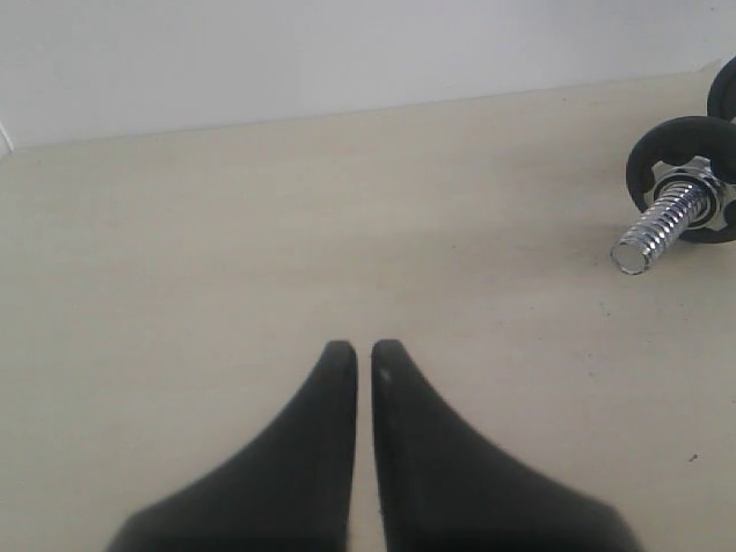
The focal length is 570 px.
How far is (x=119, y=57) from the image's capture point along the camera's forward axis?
514 millimetres

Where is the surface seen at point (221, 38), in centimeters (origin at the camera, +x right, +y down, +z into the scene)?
(-13.2, -21.4, 50.7)

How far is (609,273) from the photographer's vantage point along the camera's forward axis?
0.34 metres

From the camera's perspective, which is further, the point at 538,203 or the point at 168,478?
the point at 538,203

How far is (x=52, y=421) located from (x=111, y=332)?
0.06 metres

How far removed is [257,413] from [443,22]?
38.7 centimetres

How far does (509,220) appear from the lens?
39.1cm

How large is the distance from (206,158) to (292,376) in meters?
0.28

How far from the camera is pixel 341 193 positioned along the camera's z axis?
17.45 inches

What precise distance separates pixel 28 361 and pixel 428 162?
313 millimetres

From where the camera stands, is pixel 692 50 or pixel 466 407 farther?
pixel 692 50

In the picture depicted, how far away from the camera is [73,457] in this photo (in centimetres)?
28.1

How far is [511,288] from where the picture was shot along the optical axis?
13.32 inches

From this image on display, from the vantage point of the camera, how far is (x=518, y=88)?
546 millimetres

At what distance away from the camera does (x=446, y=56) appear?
1.723ft

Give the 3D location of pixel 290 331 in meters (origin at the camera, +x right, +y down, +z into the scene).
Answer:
(-0.045, 0.032, 0.330)

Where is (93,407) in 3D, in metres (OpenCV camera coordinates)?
(-0.143, 0.068, 0.303)

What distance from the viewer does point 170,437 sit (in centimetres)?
28.4

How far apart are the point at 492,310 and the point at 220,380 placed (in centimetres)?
15.4

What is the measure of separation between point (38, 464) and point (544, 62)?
0.50 metres

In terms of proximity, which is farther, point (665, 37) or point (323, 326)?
point (665, 37)
